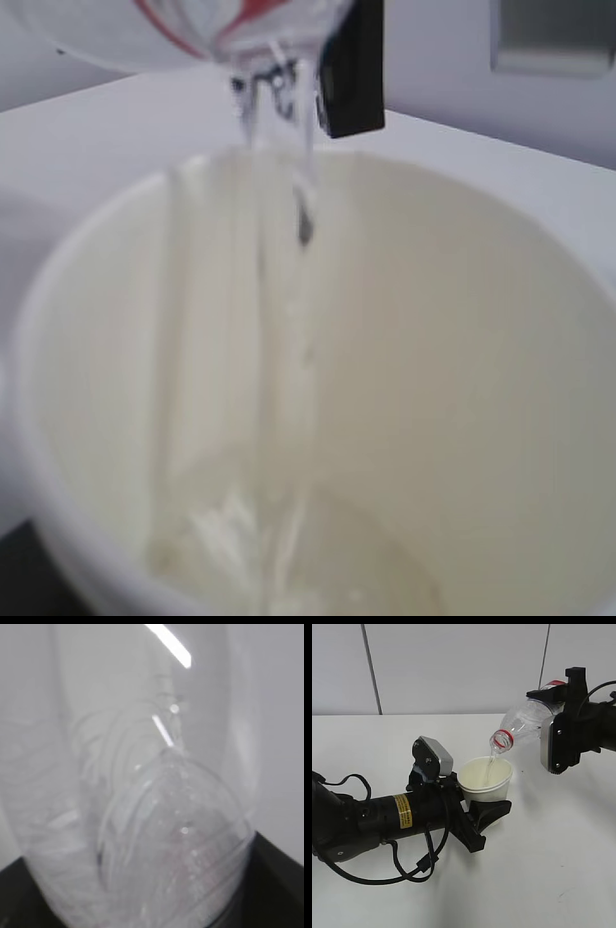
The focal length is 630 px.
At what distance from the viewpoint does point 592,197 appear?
49.6 cm

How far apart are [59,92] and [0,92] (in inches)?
2.31

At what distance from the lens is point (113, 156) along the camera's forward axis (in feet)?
1.371

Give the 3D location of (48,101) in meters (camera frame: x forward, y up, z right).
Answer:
(0.487, 0.162, -0.202)

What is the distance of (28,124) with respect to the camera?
1.442 feet

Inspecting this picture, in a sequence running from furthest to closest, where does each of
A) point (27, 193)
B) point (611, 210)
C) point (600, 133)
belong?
point (600, 133)
point (611, 210)
point (27, 193)

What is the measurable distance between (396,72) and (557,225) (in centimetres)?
25.4

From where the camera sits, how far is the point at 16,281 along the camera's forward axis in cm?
28.8

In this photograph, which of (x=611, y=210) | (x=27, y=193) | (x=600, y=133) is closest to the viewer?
(x=27, y=193)

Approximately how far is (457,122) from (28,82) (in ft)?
1.248

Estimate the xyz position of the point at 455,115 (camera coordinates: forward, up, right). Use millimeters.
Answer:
(604, 184, 140)

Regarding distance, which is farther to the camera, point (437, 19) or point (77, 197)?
point (437, 19)

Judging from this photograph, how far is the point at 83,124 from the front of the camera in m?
0.458

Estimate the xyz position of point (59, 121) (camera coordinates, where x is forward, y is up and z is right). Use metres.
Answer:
(0.456, 0.136, -0.181)

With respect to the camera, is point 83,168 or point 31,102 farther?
point 31,102

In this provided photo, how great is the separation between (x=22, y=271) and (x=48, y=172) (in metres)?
0.114

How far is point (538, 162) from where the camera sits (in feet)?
1.811

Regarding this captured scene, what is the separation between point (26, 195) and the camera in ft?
1.169

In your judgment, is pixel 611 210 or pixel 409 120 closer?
pixel 611 210

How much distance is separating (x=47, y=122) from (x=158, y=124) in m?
0.080

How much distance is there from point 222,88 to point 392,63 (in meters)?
0.165

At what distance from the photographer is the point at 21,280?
0.948ft

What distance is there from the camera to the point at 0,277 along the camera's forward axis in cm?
28.9
